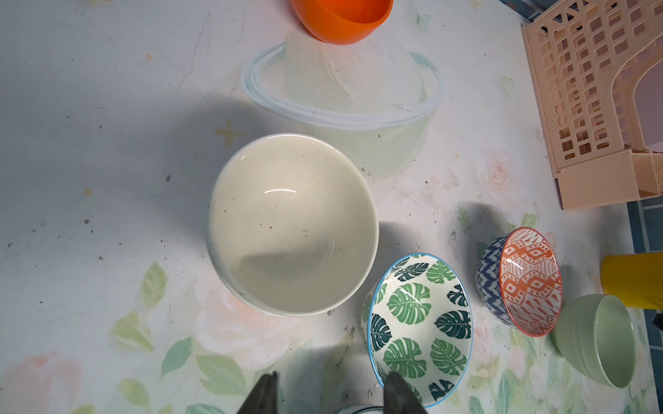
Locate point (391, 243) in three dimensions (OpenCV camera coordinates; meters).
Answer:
(0.067, 0.040, 0.300)

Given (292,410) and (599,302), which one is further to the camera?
(599,302)

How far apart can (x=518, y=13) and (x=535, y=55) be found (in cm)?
12.0

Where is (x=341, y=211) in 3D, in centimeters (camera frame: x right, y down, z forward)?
(0.7, 0.5, 21.5)

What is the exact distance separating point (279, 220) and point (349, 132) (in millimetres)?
133

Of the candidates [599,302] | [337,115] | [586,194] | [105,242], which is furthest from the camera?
[586,194]

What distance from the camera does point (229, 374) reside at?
0.210 meters

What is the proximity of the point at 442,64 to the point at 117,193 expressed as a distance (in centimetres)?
41.1

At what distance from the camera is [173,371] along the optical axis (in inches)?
7.68

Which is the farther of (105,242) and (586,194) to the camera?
(586,194)

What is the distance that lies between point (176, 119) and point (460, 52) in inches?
15.83

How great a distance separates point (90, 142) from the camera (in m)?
0.200

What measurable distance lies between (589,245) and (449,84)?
1.297 ft

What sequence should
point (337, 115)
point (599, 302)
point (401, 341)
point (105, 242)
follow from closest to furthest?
point (105, 242)
point (401, 341)
point (337, 115)
point (599, 302)

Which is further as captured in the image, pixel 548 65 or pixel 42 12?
pixel 548 65

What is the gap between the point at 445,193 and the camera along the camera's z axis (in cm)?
35.1

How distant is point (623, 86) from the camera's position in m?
0.453

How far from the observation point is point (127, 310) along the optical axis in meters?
0.191

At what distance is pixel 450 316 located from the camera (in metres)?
0.267

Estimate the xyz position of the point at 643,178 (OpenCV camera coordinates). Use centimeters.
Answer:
(49.4, -4.2, 43.1)

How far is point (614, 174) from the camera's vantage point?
1.334ft

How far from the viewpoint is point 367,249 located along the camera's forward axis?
0.643 feet

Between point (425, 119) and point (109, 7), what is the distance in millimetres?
332
